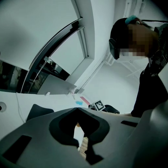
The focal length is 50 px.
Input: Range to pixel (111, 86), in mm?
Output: 1620 millimeters
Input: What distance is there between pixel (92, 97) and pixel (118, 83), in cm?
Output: 103.1 centimeters
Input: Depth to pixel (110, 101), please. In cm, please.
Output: 156.6 centimeters
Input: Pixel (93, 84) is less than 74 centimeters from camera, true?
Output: no
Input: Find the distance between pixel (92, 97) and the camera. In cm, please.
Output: 158.7 centimeters
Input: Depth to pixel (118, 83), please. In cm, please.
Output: 161.6 centimeters
